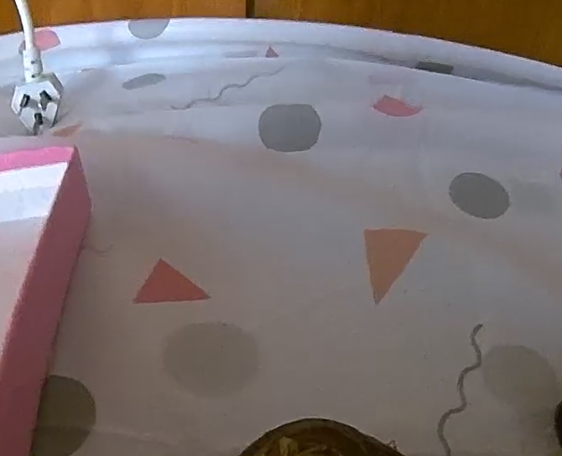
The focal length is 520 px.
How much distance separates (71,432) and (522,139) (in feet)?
0.836

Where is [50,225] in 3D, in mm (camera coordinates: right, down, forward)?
(-75, -3, 157)

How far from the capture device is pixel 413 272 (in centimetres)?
19.3

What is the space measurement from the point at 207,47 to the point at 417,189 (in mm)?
205

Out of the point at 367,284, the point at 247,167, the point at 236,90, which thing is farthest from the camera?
the point at 236,90

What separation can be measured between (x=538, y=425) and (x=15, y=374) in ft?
0.501

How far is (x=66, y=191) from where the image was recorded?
176mm

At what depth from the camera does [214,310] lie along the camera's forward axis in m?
0.170

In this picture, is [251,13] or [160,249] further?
[251,13]

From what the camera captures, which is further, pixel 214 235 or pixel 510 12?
pixel 510 12

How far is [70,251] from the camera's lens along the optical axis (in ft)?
0.581

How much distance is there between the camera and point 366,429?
0.135m

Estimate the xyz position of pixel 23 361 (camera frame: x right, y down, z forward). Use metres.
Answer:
(-0.070, 0.033, 0.123)

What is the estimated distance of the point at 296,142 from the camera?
0.847ft

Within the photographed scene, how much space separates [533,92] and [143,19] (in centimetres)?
29.8

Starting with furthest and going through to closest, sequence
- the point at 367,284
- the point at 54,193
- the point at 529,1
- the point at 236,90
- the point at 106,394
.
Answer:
the point at 529,1 > the point at 236,90 > the point at 367,284 > the point at 54,193 > the point at 106,394

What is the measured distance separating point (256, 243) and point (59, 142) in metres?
0.123

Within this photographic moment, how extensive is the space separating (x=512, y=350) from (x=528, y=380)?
0.045 feet

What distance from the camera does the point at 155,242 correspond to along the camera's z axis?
0.197 m

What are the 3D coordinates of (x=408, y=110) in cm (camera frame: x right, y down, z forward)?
(6.5, -6.4, 26.1)

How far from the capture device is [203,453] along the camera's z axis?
0.126 meters

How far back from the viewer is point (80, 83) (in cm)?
34.5
